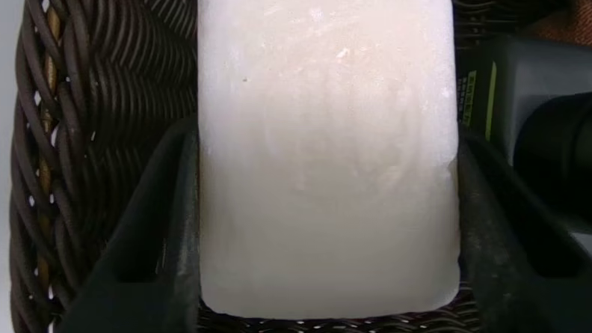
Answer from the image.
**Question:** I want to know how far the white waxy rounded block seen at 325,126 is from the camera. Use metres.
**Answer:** 0.112 m

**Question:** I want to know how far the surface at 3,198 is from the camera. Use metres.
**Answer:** 0.208 m

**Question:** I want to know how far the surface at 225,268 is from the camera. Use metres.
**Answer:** 0.115 m

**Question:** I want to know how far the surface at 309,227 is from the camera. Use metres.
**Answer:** 0.113 m

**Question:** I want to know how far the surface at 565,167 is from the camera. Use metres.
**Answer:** 0.108 m

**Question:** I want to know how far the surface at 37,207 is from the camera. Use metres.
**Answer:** 0.114 m

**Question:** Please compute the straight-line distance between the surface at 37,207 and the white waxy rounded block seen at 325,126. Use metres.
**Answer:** 0.071 m

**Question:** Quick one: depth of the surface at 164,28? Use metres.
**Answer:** 0.173 m

